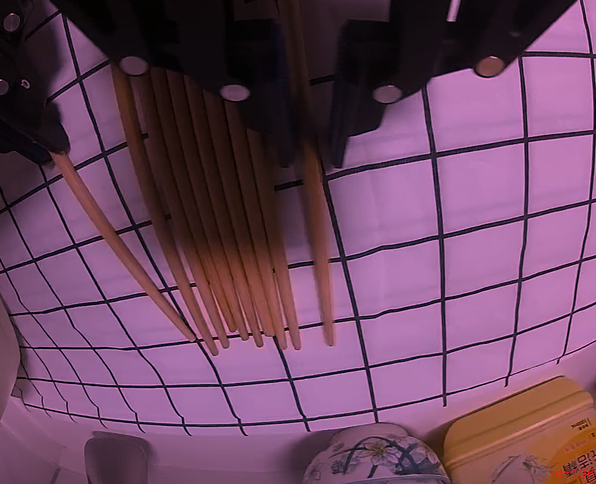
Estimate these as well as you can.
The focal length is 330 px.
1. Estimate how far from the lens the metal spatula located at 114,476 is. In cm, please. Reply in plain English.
The camera sees the metal spatula located at 114,476 at a depth of 23.2 centimetres.
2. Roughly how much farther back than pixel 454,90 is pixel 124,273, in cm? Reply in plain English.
The distance from the camera to pixel 124,273 minus the distance to pixel 454,90 comes out to 5.4 centimetres.
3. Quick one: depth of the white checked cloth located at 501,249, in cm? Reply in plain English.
The distance between the lens and the white checked cloth located at 501,249 is 14.4 centimetres.
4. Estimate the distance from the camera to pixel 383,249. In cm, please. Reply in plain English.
The scene depth at pixel 383,249 is 14.8 centimetres.
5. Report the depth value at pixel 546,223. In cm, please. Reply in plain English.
The camera sees pixel 546,223 at a depth of 13.5 centimetres.
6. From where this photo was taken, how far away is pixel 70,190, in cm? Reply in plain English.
The z-distance from the camera to pixel 70,190 is 14.1 centimetres.
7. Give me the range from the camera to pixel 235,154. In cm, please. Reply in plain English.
The photo places pixel 235,154 at a depth of 12.9 centimetres.
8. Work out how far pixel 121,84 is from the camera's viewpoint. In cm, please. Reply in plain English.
From the viewpoint of this photo, pixel 121,84 is 11.5 centimetres away.
